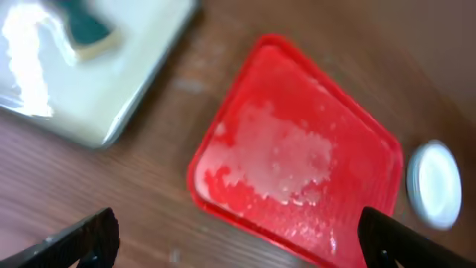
sideways alignment to the teal-topped sponge at (85, 27) ... left by 0.18 m
gripper-frame up/down to the teal-topped sponge at (85, 27) ... up by 0.06 m
axial distance tip to the teal-topped sponge at (85, 27) ... 0.23 m
